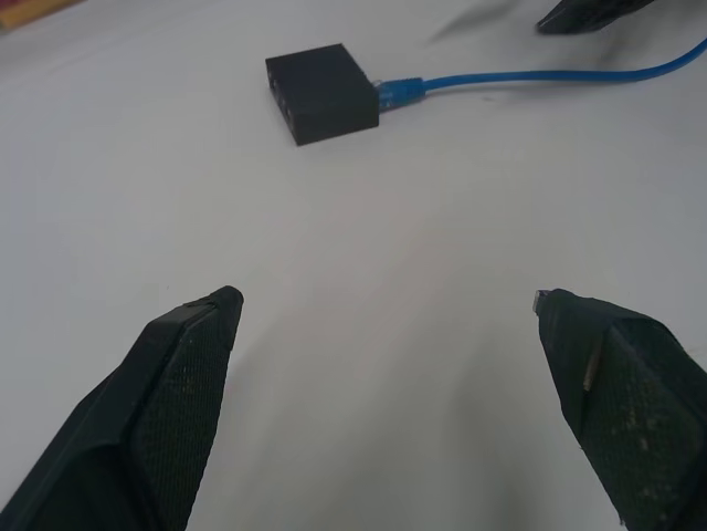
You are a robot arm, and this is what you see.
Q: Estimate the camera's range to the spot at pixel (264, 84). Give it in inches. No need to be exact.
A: 10
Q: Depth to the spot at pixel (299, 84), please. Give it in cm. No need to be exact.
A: 21
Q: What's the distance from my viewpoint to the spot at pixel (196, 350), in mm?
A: 76
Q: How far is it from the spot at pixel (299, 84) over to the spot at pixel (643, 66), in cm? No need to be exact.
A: 18
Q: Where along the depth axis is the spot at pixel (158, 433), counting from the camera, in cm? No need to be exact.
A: 6
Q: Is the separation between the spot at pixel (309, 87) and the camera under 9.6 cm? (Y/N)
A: N.
